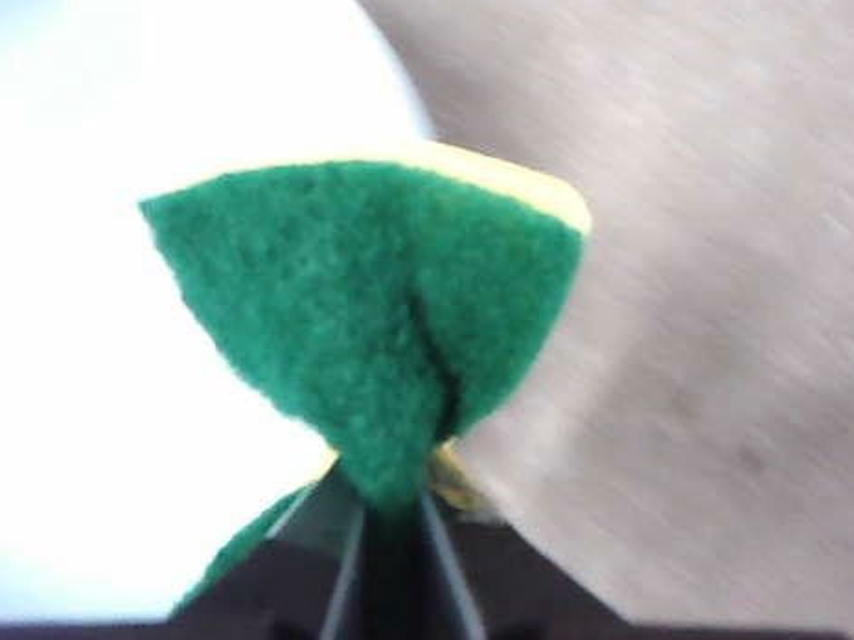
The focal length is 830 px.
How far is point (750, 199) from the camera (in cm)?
27.2
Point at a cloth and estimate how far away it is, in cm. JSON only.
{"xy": [367, 306], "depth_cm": 11.0}
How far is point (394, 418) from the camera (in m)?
0.109
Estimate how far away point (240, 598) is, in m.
0.083
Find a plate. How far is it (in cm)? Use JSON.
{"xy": [28, 306], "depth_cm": 24.1}
